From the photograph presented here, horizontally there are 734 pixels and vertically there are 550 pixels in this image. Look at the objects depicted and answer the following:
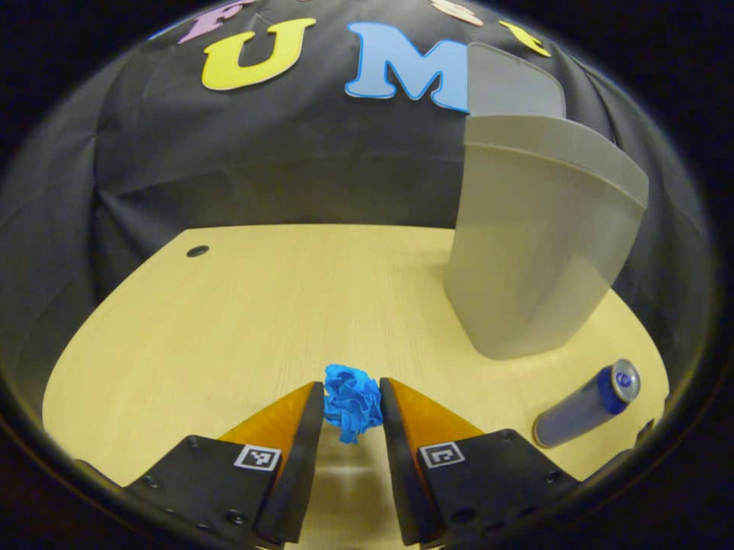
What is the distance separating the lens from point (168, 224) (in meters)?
0.602

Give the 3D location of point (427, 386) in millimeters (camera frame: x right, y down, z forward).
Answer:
(64, 128, 220)

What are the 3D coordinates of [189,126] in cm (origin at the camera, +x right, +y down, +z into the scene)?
(-49.1, -49.5, 43.2)

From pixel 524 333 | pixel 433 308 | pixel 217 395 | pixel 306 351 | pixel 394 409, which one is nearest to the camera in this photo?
pixel 394 409

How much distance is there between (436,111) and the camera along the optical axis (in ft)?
1.600

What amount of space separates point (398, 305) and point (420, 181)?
17.16 inches

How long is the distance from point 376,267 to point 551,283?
0.311 m

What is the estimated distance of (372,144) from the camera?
54.2cm

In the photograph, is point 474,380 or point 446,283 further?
point 446,283

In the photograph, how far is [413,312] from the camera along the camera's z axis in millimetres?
328

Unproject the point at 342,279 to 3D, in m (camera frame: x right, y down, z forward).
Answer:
(-0.041, 0.008, 0.400)

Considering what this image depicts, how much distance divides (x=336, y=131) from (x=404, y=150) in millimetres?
179

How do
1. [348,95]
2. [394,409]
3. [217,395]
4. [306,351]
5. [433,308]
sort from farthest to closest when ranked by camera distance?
[348,95], [433,308], [306,351], [217,395], [394,409]

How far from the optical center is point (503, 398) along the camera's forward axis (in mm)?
200

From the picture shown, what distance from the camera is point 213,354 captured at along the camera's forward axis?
0.230 metres

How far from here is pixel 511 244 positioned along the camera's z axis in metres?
0.203

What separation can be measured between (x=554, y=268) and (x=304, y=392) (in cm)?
21.2

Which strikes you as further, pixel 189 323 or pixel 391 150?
pixel 391 150

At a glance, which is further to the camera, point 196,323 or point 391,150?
point 391,150

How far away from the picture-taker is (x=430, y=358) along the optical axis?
0.254 meters

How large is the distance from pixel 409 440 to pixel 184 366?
26.6cm

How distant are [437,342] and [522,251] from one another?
0.511 ft

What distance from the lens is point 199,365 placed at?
8.35 inches
